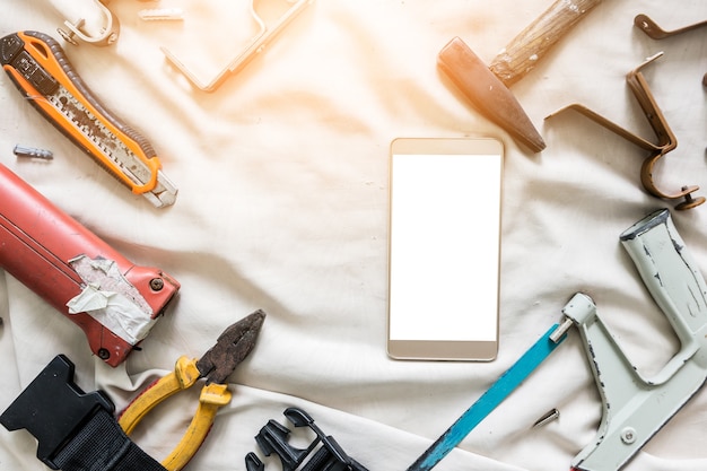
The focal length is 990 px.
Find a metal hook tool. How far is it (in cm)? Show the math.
Pixel: (642, 142)
Edge pixels: (626, 76), (687, 208)
Size in pixels = sqrt((687 - 626)^2 + (208 - 76)^2) = 145 px
Actual size: about 10.0 cm
Depth = focal length * actual size / size in pixels = 990 * 10.0 / 145 = 68.3 cm
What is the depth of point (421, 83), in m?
0.687
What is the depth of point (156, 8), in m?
0.685
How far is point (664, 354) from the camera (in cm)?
70.2
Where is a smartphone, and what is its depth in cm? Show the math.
Pixel: (444, 249)
Edge pixels: (442, 359), (446, 140)
Size in pixels = sqrt((446 - 442)^2 + (359 - 140)^2) = 219 px
Actual size: about 15.4 cm
Depth = focal length * actual size / size in pixels = 990 * 15.4 / 219 = 69.6 cm
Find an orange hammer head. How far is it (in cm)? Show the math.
Pixel: (488, 93)
Edge pixels: (444, 46), (541, 149)
Size in pixels = sqrt((541 - 444)^2 + (149 - 46)^2) = 141 px
Actual size: about 9.6 cm
Depth = focal length * actual size / size in pixels = 990 * 9.6 / 141 = 67.4 cm
